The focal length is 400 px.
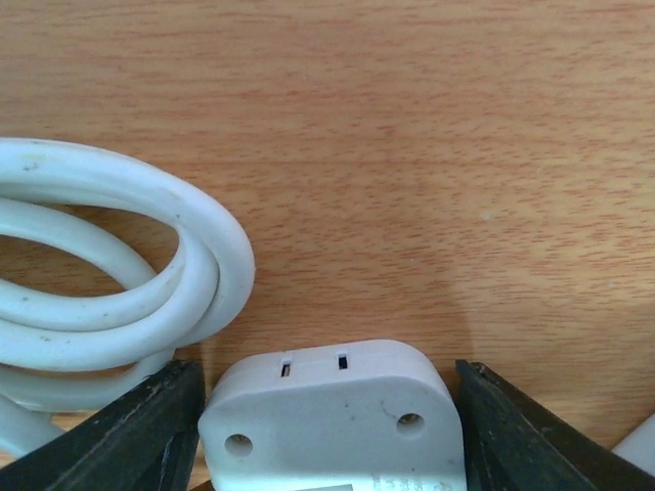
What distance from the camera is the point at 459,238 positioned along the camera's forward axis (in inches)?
3.51

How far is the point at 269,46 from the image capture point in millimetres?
82

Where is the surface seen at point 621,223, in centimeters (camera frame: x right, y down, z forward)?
(6.6, -0.4, 8.8)

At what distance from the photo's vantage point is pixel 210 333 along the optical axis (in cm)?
8.2

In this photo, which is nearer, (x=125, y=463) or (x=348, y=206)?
(x=125, y=463)

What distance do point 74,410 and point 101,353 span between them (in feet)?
0.076

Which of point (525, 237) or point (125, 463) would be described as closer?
point (125, 463)

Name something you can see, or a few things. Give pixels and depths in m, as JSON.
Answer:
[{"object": "flat white plug", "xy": [329, 425], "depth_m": 0.079}, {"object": "wooden table", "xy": [409, 153], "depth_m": 0.086}]

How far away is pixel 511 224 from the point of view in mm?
88

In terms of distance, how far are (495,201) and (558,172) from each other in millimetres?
14

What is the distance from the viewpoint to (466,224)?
8.8cm

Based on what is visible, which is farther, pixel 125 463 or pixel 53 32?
pixel 53 32

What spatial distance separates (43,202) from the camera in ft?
0.260

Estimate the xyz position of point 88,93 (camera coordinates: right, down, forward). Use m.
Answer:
(-0.050, -0.032, 0.084)

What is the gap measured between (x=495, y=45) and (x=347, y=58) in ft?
0.099

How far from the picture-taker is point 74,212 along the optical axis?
0.086m

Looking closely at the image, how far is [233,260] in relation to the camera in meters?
0.074

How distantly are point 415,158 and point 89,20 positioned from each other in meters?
0.073
